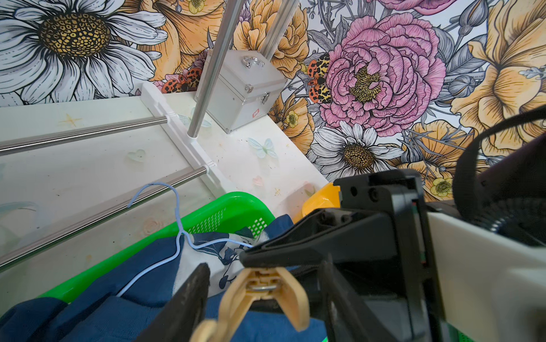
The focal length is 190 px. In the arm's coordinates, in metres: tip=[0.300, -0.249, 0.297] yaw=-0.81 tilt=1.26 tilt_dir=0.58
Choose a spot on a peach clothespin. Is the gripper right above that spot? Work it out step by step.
Peach clothespin: pixel (263, 285)
Going straight down, the gripper lands at: (260, 278)
Error right in the picture ~ 0.002 m
Error up in the picture ~ -0.003 m
Picture right, in the arm's axes = (cos(yaw), sin(yaw)) = (cos(-0.81), sin(-0.81)) = (0.689, -0.724)
Picture up, in the arm's axes = (-sin(yaw), cos(yaw)) = (0.724, 0.689)
Move = error right * picture right + error up * picture up = 0.002 * (0.689, -0.724) + (-0.003) * (0.724, 0.689) = (-0.001, -0.004) m
New position = tip + move = (0.300, -0.249) + (-0.001, -0.004) = (0.299, -0.253) m
Length of the move = sqrt((-0.001)**2 + (-0.004)**2) = 0.004 m
Lined up (within 0.02 m)? 0.004 < 0.02, so yes
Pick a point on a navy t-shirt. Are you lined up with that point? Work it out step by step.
Navy t-shirt: pixel (133, 313)
Going straight down, the gripper lands at: (260, 278)
Error right in the picture ~ -0.052 m
Error up in the picture ~ -0.001 m
Picture right, in the arm's axes = (cos(yaw), sin(yaw)) = (cos(-0.81), sin(-0.81)) = (0.689, -0.724)
Picture up, in the arm's axes = (-sin(yaw), cos(yaw)) = (0.724, 0.689)
Move = error right * picture right + error up * picture up = -0.052 * (0.689, -0.724) + (-0.001) * (0.724, 0.689) = (-0.037, 0.037) m
New position = tip + move = (0.300, -0.249) + (-0.037, 0.037) = (0.263, -0.212) m
Length of the move = sqrt((-0.037)**2 + 0.037**2) = 0.052 m
Lined up (within 0.02 m)? 0.052 >= 0.02, so no
